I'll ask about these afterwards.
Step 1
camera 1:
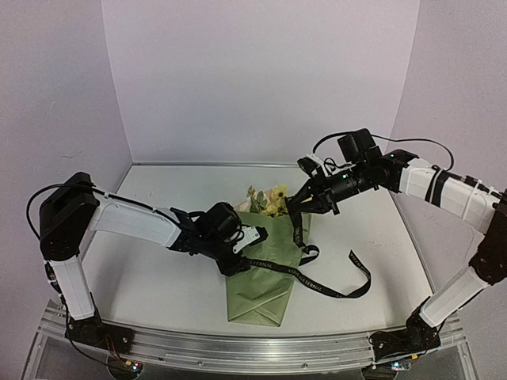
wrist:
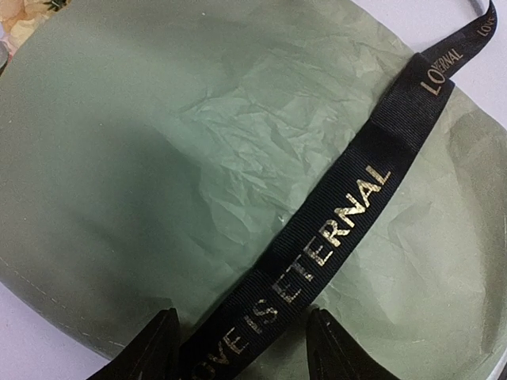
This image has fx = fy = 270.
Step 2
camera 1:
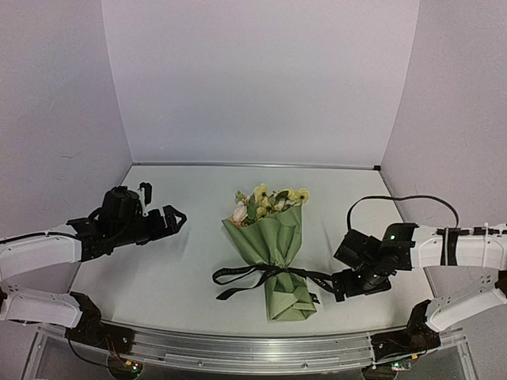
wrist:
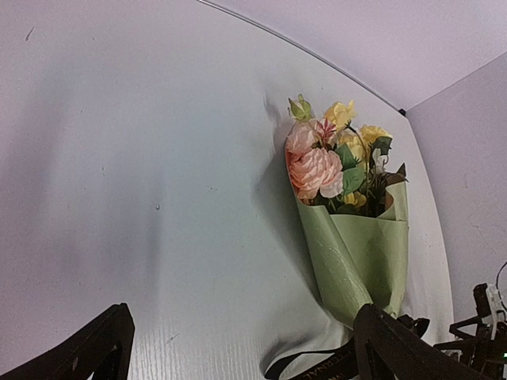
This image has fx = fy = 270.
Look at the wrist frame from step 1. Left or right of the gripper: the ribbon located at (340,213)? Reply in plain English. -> Right for the ribbon located at (340,213).
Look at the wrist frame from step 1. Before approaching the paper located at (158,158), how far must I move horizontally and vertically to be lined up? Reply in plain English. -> The offset is 33 millimetres left and 54 millimetres up.
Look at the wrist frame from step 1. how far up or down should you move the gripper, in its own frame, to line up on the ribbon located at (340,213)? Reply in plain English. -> Should be 39 millimetres up.
